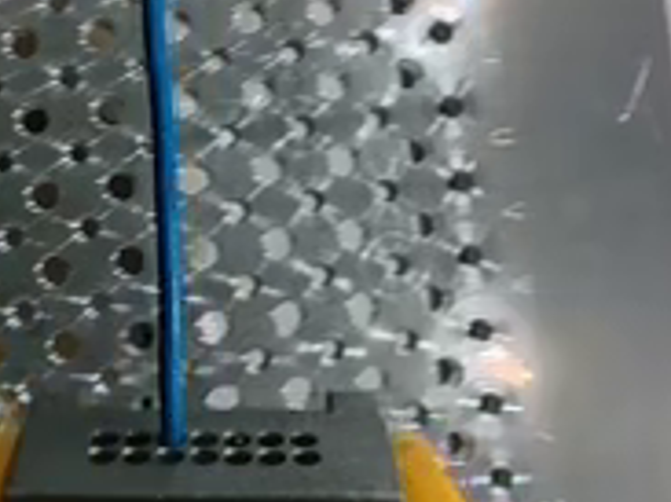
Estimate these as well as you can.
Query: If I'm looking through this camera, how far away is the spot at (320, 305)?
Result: 29.3 centimetres
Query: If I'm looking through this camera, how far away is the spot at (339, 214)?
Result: 29.5 centimetres
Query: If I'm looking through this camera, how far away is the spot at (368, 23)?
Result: 29.9 centimetres
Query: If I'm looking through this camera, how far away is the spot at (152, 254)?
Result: 28.5 centimetres
